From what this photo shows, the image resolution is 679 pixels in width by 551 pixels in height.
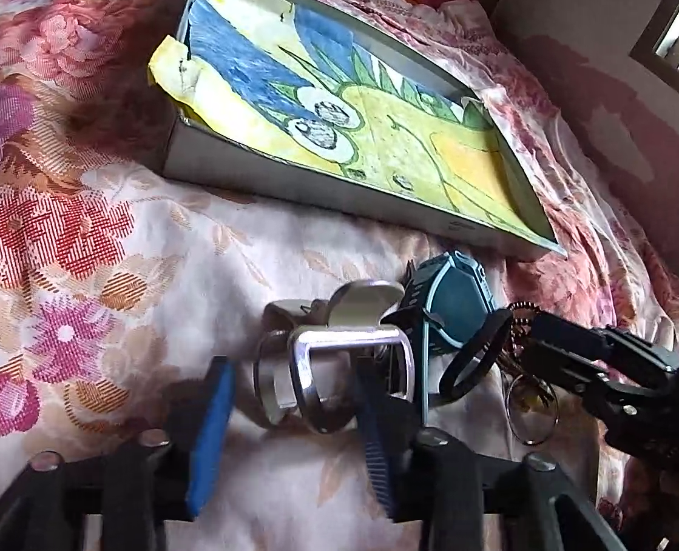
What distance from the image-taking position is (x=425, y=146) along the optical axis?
0.32 metres

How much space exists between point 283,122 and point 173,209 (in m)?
0.11

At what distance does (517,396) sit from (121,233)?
0.772 feet

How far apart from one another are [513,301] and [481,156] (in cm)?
17.1

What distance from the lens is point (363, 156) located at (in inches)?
9.94

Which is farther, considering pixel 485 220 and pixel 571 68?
pixel 571 68

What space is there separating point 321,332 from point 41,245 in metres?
0.10

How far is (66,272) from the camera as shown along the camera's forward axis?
0.10 metres

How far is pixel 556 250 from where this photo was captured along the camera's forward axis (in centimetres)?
28.6

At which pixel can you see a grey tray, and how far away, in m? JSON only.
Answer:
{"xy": [329, 196], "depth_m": 0.188}

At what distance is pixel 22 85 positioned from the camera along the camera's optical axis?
12.5 cm

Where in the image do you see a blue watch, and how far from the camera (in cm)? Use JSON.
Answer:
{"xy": [455, 306], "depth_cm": 19.7}

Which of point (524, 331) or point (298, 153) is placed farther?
point (524, 331)

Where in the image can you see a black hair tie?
(473,360)

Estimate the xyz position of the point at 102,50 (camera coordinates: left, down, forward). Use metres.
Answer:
(0.160, -0.160, 0.186)

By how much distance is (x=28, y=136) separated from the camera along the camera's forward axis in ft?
0.36

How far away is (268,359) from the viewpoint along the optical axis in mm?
126

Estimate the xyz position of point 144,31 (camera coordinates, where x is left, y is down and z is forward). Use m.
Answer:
(0.138, -0.184, 0.206)

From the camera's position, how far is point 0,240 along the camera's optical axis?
89mm

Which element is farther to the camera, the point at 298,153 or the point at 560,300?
the point at 560,300
